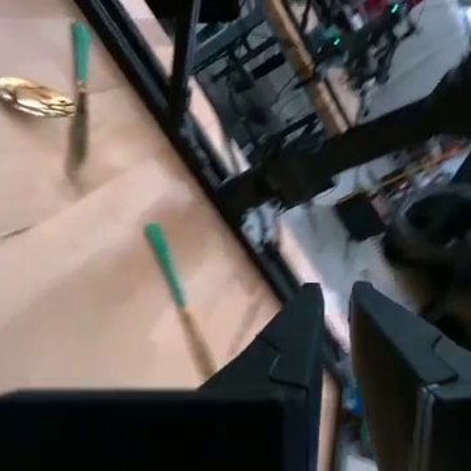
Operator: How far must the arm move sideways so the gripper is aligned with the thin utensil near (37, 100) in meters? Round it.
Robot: Probably 0.25m left.
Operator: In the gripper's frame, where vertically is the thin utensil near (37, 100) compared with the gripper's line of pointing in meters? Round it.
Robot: Go 0.03m up.
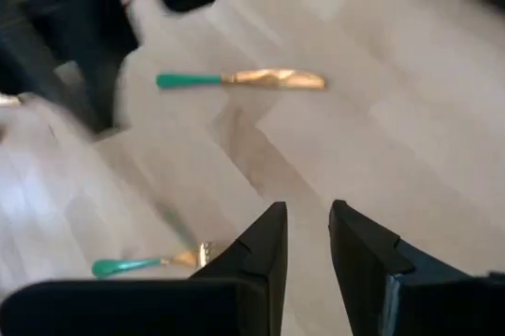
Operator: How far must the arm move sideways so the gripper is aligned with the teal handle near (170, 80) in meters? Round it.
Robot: Probably 0.15m left.
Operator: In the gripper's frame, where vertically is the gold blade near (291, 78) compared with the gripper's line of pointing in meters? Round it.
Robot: Go 0.03m up.
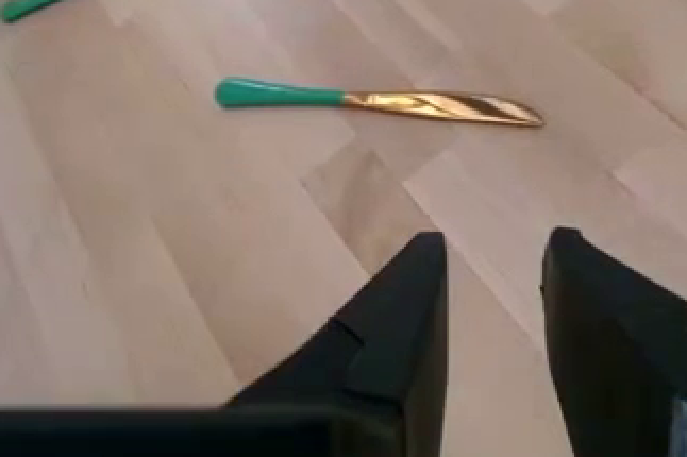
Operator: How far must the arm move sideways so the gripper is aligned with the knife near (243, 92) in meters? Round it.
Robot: Probably 0.14m left.
